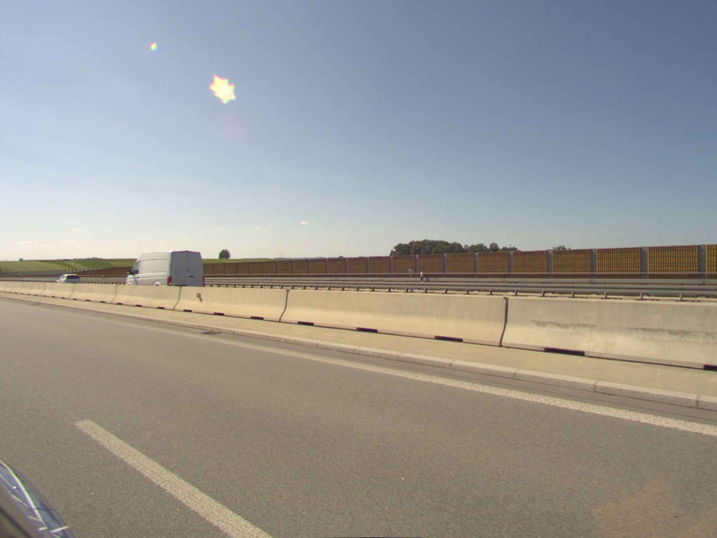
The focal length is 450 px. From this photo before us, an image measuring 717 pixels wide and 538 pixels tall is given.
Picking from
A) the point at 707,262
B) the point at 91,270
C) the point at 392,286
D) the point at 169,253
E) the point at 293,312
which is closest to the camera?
the point at 293,312

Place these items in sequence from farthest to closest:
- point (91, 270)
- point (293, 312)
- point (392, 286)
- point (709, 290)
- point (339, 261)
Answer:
point (91, 270) → point (339, 261) → point (392, 286) → point (709, 290) → point (293, 312)

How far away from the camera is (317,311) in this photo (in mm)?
10576

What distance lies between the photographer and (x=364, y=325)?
30.5ft

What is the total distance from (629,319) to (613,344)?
0.40 meters

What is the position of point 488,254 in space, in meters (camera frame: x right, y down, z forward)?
(6.87, -0.72, 23.34)

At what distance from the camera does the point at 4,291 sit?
3593cm

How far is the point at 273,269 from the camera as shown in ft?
120

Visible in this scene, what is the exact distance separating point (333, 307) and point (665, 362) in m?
6.49

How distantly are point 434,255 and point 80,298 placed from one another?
18.5 meters

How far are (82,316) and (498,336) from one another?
15709mm

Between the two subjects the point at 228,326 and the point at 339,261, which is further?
the point at 339,261

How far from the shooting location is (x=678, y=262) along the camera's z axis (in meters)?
17.6

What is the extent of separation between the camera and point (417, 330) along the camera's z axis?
27.4ft

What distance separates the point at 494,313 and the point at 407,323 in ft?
5.94

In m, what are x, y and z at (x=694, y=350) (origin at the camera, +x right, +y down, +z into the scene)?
(4.25, 1.00, 5.47)

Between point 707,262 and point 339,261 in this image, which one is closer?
point 707,262

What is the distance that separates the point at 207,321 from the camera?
495 inches

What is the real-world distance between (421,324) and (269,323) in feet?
15.2

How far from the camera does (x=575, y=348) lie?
640cm

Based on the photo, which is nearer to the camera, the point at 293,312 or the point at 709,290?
the point at 293,312

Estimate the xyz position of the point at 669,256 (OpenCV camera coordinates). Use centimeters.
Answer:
(1274, -50, 1774)

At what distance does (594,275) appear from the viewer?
1980cm
